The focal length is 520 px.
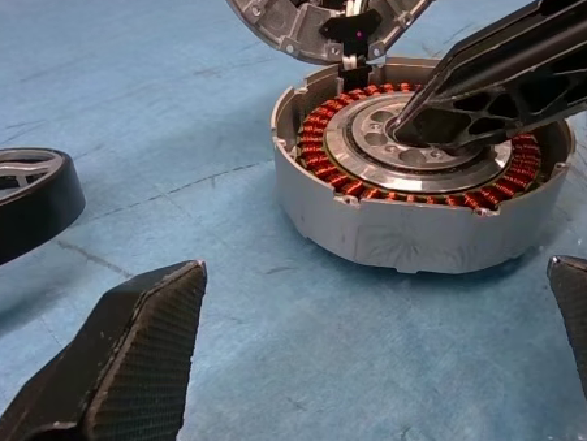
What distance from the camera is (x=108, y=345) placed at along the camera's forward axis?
71 millimetres

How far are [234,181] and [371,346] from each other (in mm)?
91

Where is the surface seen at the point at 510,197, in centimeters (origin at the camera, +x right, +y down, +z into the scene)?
(6.1, -0.7, 14.0)

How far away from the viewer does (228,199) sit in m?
0.19

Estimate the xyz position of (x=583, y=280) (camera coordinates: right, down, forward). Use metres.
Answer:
(0.052, 0.011, 0.088)

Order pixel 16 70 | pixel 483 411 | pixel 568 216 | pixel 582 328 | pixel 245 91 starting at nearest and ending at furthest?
pixel 582 328, pixel 483 411, pixel 568 216, pixel 245 91, pixel 16 70

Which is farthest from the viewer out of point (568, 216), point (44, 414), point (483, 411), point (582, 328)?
point (568, 216)

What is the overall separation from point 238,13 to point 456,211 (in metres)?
0.11

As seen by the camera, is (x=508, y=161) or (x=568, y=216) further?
(x=568, y=216)

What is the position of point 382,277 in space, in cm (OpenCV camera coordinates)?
(2.8, 1.8, 15.9)

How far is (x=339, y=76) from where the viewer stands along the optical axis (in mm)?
198

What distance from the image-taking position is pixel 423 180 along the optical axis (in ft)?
0.49

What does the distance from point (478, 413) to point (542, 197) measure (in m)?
0.06

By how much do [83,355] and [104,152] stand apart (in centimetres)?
16.6

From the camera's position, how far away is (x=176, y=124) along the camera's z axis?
0.24 metres

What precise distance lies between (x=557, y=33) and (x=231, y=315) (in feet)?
0.38

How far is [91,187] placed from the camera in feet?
0.67

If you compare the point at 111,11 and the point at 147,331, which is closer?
the point at 147,331

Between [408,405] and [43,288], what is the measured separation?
115mm

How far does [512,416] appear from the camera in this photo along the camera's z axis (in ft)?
0.40

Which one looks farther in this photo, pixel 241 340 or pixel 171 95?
pixel 171 95

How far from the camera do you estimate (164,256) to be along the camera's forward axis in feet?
0.56

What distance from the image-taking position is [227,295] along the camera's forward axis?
0.514 ft
